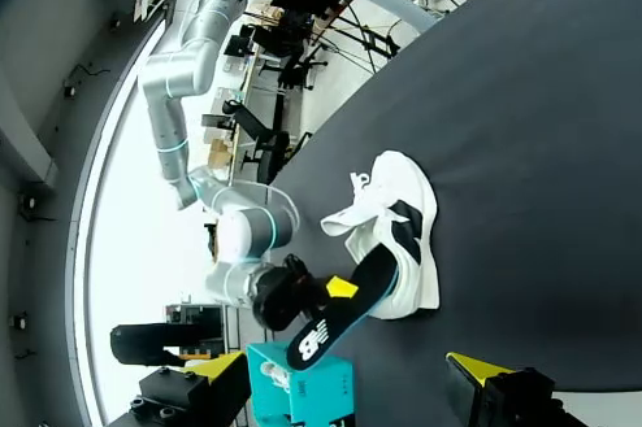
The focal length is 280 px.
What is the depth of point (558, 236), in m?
0.255
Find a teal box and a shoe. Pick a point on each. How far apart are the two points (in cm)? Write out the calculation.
Teal box: pixel (313, 415), depth: about 51.4 cm
Shoe: pixel (391, 212), depth: about 40.6 cm
Gap across the image: about 43.3 cm
Depth gap = 51.4 - 40.6 = 10.8 cm
Total distance = sqrt(gap across the image^2 + depth gap^2) = sqrt(43.3^2 + 10.8^2) = 44.6 cm
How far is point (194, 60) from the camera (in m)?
0.420
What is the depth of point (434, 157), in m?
0.426
